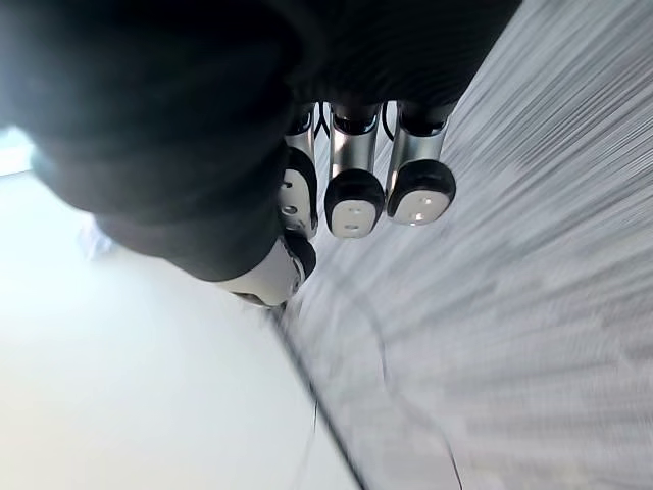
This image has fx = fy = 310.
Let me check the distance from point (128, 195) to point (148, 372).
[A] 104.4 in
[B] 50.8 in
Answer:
[B] 50.8 in
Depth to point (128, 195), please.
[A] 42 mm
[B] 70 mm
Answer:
[B] 70 mm
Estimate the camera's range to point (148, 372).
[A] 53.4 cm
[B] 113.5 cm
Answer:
[B] 113.5 cm
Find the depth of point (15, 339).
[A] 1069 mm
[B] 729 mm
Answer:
[A] 1069 mm
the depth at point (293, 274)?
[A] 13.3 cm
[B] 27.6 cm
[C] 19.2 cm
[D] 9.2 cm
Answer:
[A] 13.3 cm
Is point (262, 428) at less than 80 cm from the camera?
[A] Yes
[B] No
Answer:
[B] No
